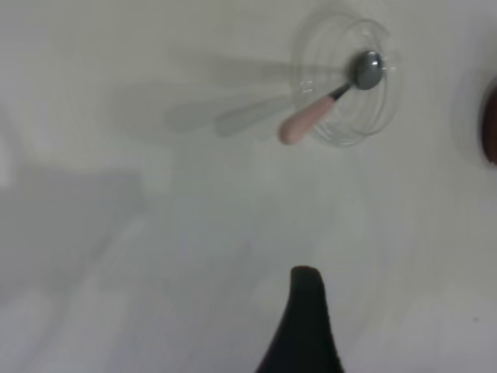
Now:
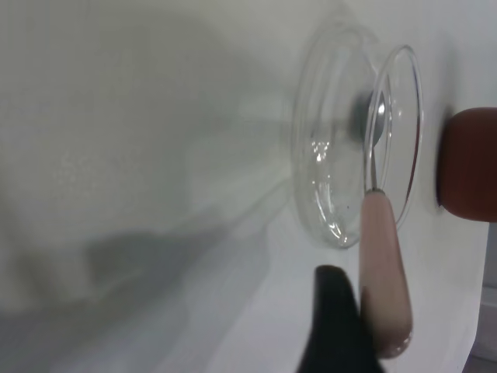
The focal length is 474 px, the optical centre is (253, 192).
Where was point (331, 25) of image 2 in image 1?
[324, 9]
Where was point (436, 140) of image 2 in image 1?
[474, 100]
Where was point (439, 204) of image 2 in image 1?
[486, 157]
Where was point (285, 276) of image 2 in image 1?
[285, 150]
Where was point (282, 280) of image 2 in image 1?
[282, 151]
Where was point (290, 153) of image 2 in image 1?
[288, 80]
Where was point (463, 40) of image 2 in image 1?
out of view
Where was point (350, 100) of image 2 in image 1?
[346, 56]
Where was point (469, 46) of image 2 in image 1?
out of view
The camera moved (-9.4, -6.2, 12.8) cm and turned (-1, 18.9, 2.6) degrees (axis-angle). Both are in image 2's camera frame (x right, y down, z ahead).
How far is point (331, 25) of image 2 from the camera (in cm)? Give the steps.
In image 1: (324, 9)
Lens distortion: small
With the camera's turn undone = (324, 9) rotated by (1, -18.9, -2.6) degrees = (157, -2)
Shift in x = 157 − 331 = -174 px
Pixels from centre = 157 − 253 = -96 px
Depth = (focal length × move right − pixels from centre × move ahead) ÷ shift = (474 × (-9.4) − (-96) × 12.8) ÷ (-174) = (-4455.6 − (-1228.8)) ÷ (-174) = -3226.8 ÷ (-174) = 18.5 cm
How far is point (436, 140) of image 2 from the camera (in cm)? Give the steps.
In image 1: (474, 100)
Lens distortion: small
With the camera's turn undone = (474, 100) rotated by (1, -18.9, -2.6) degrees = (300, 94)
Shift in x = 300 − 436 = -136 px
Pixels from centre = 300 − 253 = 47 px
Depth = (focal length × move right − pixels from centre × move ahead) ÷ shift = (474 × (-9.4) − 47 × 12.8) ÷ (-136) = (-4455.6 − 601.6) ÷ (-136) = -5057.2 ÷ (-136) = 37.2 cm
